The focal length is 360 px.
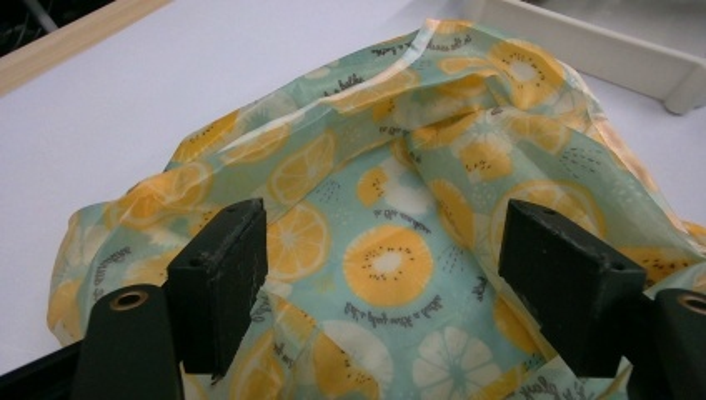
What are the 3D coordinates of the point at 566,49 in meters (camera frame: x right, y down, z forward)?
(0.161, -0.114, 0.270)

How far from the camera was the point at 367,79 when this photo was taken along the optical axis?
0.188 meters

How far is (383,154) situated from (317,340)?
0.120 m

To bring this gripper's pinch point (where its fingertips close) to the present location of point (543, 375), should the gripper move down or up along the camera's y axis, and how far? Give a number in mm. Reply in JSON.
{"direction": "down", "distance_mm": 42}

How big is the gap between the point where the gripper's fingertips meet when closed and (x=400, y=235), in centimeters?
9.5

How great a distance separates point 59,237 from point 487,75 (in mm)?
263

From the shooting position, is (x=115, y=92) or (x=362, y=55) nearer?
(x=362, y=55)

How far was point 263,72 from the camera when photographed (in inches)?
11.54

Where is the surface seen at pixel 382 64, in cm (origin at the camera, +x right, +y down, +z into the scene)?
(1.6, -7.3, 19.4)

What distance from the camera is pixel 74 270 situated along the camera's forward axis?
149mm

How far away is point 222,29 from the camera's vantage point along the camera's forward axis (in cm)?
32.6

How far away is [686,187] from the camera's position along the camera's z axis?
0.220 metres

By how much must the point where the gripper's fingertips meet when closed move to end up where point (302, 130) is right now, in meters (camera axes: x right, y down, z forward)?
(-0.033, -0.039, 0.050)

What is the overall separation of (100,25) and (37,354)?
0.960 feet

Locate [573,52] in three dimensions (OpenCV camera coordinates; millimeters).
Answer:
(166, -111, 269)

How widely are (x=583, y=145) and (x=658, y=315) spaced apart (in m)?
0.114

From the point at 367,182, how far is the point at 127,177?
160 millimetres

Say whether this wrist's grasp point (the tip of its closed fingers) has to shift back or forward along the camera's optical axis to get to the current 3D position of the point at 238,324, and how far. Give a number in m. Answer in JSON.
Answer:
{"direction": "back", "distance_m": 0.034}

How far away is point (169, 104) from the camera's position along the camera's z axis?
276mm

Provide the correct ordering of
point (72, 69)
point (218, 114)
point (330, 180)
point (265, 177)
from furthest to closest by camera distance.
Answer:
point (72, 69) → point (218, 114) → point (330, 180) → point (265, 177)

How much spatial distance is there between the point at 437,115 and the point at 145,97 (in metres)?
0.224

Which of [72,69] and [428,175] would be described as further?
[72,69]

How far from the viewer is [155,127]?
0.863 ft

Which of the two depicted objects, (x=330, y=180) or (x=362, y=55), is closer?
(x=362, y=55)

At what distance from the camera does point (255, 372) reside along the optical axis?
0.406 ft

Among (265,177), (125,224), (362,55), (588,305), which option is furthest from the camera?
(362,55)

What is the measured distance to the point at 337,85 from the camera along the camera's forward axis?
0.190 metres
